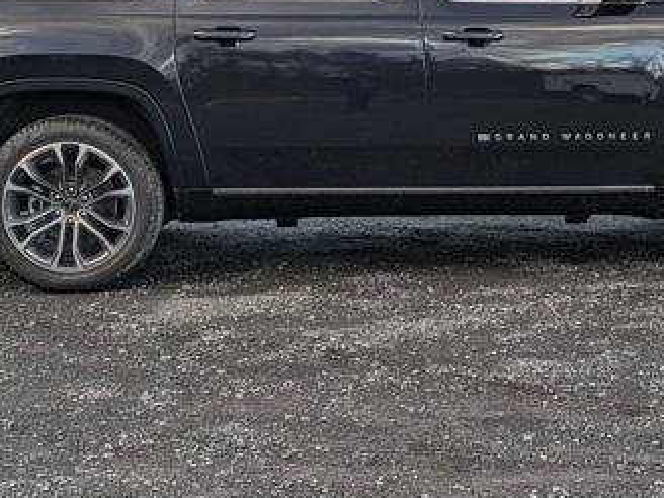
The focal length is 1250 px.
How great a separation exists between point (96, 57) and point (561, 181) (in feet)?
7.39

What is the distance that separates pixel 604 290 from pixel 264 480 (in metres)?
2.56

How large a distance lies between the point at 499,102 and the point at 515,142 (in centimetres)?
21

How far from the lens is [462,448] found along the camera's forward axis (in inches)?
154

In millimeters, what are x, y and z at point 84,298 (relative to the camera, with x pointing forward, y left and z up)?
(5883, 1154, -228)

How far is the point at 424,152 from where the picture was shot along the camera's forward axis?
5820 millimetres

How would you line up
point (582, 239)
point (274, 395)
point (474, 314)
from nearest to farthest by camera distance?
1. point (274, 395)
2. point (474, 314)
3. point (582, 239)

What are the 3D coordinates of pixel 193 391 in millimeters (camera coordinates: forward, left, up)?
(4493, 491, -505)

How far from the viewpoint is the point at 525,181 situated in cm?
587

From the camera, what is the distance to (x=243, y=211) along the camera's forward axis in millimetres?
5955

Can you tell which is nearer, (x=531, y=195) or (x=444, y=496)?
(x=444, y=496)

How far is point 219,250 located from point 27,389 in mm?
2475

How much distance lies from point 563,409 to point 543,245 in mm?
2639

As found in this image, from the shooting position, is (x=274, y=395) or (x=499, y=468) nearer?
(x=499, y=468)

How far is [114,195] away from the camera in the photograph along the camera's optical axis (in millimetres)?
5903

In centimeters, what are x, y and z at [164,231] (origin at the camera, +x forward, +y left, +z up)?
(755, 100, 11)

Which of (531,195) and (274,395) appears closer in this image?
(274,395)

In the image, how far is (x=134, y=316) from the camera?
5.54 m

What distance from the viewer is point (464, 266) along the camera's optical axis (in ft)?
20.8

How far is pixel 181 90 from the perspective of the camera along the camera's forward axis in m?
5.80

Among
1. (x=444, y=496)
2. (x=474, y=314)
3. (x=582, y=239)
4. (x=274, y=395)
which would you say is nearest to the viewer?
(x=444, y=496)

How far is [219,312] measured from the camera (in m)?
5.56

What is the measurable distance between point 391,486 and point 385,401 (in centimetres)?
71
